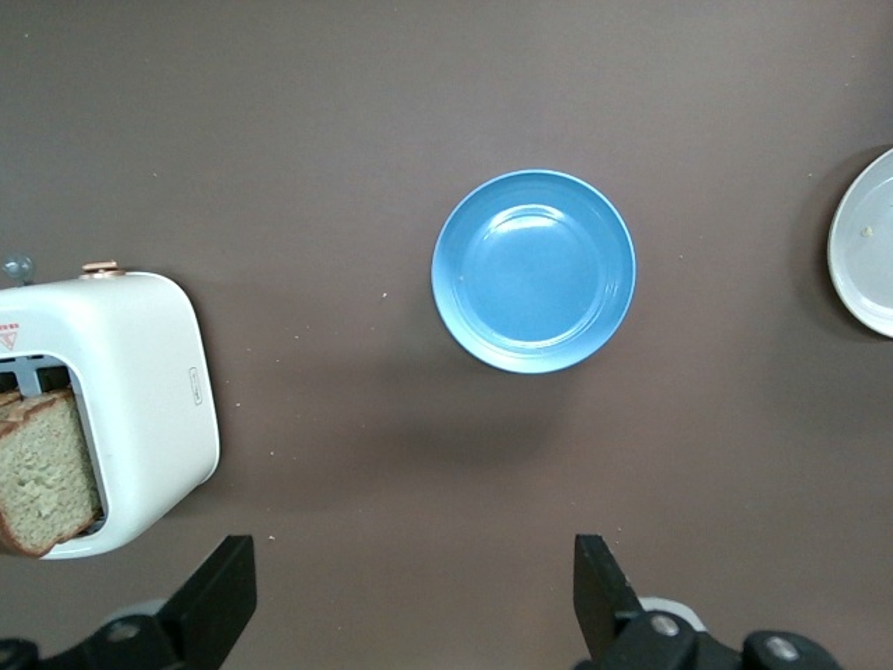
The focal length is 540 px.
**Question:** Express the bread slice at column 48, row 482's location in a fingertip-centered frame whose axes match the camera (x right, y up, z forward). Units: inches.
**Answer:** (-11.4, -1.7, 9.2)

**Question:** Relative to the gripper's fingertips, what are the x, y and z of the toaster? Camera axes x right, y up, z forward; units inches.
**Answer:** (-10.1, 2.7, 10.3)

